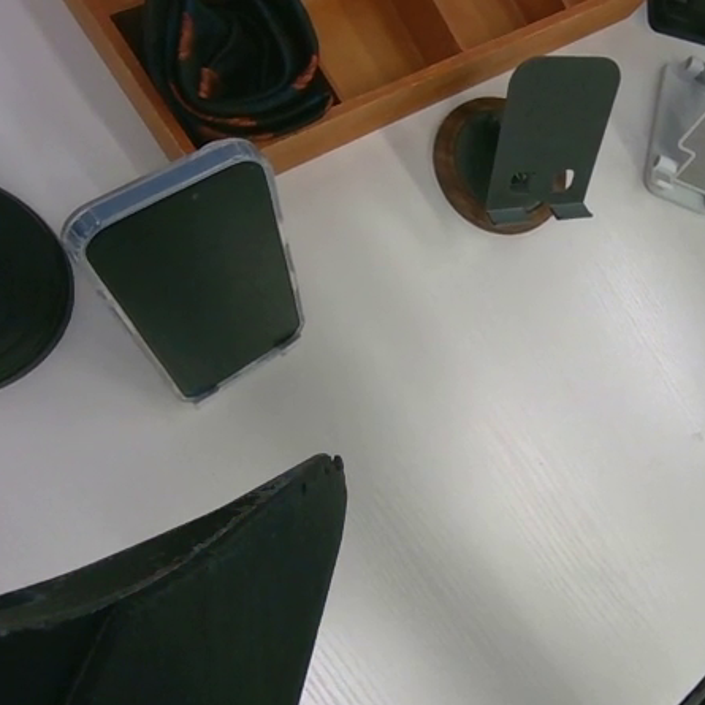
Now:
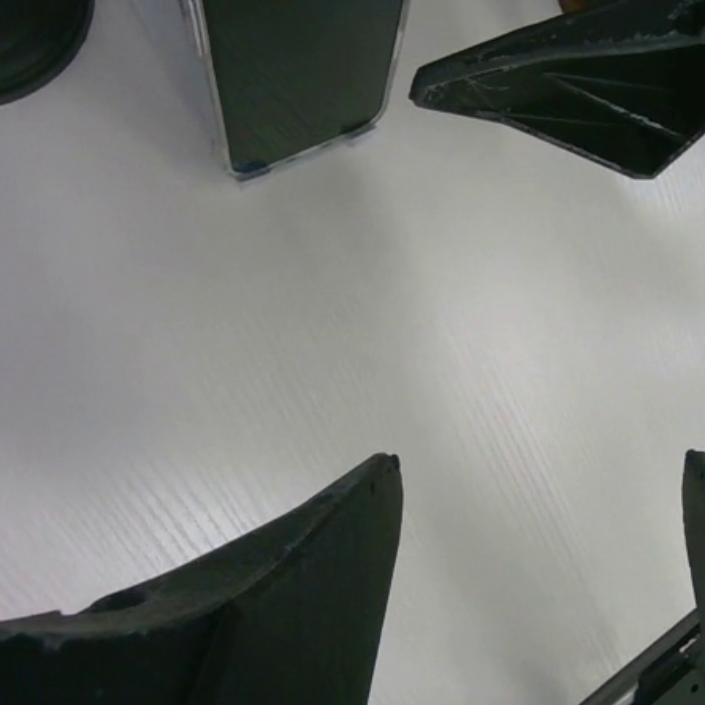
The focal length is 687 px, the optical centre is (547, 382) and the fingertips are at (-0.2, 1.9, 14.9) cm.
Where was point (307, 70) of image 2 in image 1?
[224, 318]
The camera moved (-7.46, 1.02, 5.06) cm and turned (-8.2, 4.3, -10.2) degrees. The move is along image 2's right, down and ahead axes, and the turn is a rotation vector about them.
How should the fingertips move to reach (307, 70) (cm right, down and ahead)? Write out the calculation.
Match in image 1: (224, 318)
Lens distortion: small
Without the rotation = (224, 318) rotated by (8.2, -4.3, 10.2) degrees = (175, 147)
Disparity in x = 175 - 307 = -132 px
Pixels from centre = 175 - 547 = -372 px
Depth = (focal length · move right - pixels from centre · move ahead) / disparity = (687 · (-7.46) - (-372) · 5.06) / (-132) = (-5125.02 - (-1882.32)) / (-132) = -3242.7 / (-132) = 24.6 cm
Right of the camera ≈ -8.7 cm
Down from the camera ≈ -11.3 cm
Offset = (right, down, depth) - fingertips = (-8.7, -11.3, 24.6) - (-0.2, 1.9, 14.9) = (-8.5, -13.2, 9.7) cm
Between the fingers? no
